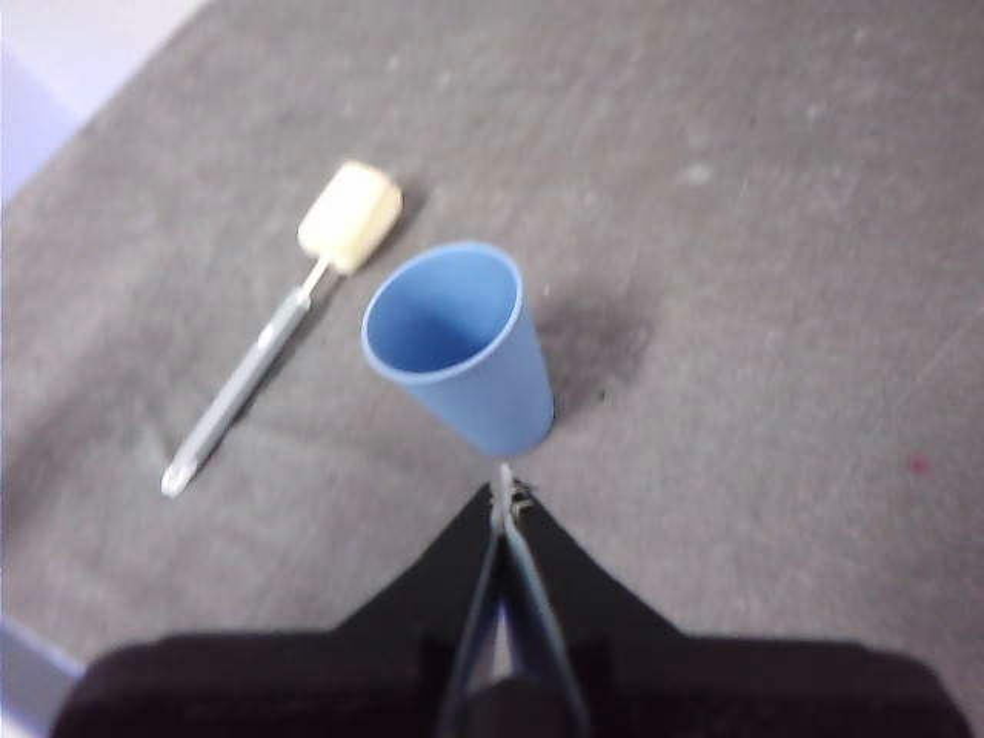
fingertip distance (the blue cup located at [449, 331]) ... 0.262 m
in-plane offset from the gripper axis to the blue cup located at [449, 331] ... left by 0.030 m, down by 0.050 m
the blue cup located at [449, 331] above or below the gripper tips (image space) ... above
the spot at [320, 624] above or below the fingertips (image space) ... below
